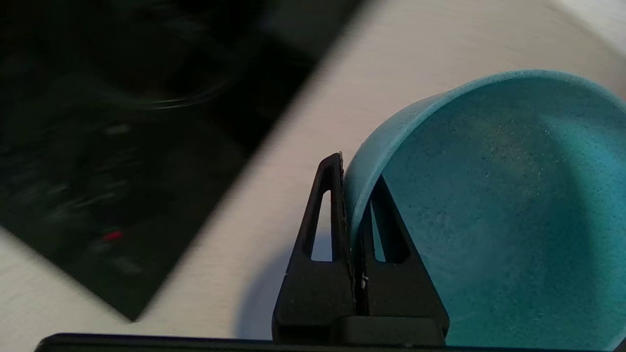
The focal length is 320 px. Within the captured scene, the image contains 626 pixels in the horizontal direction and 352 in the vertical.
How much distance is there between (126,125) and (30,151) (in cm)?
9.3

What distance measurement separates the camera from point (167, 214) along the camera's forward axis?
0.313m

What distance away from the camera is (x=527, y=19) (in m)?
0.331

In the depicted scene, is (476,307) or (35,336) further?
(35,336)

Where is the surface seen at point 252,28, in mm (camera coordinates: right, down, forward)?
(-62, -156, 322)

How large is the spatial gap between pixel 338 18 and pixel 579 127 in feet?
0.791

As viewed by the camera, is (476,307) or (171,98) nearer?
(476,307)

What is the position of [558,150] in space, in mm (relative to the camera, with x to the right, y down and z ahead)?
(132, -16, 169)

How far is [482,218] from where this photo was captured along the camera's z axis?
18.9cm

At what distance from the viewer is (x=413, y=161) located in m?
0.170

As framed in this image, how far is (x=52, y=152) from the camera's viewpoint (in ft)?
1.018

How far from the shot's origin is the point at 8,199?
0.305 meters

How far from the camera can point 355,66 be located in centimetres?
32.2

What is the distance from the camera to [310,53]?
32.0cm

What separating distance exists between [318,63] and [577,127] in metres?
0.227

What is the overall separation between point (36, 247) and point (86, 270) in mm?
54

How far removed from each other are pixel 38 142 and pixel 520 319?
1.404ft

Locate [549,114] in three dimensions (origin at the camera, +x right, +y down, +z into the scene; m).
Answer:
(0.117, -0.033, 0.155)

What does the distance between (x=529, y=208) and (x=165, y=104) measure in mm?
322

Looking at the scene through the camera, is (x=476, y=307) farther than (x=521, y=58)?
No

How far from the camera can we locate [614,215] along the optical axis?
16.5cm
